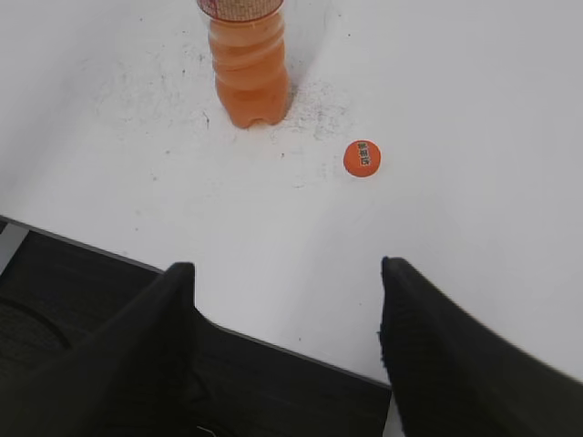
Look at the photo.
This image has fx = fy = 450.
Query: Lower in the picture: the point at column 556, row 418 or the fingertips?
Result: In the picture, the point at column 556, row 418 appears lower than the fingertips.
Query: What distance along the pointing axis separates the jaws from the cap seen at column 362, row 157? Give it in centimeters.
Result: Estimated 23.2 centimeters.
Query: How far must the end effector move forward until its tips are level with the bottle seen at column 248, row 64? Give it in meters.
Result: About 0.224 meters.
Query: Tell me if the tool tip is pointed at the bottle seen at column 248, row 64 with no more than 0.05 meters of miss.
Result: Yep.
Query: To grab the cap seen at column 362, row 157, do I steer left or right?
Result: That's right.
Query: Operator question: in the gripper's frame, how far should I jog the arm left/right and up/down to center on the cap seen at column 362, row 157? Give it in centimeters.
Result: Move 6.1 centimeters to the right and 4.0 centimeters down.
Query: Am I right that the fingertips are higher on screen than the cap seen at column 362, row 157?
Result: Nope.
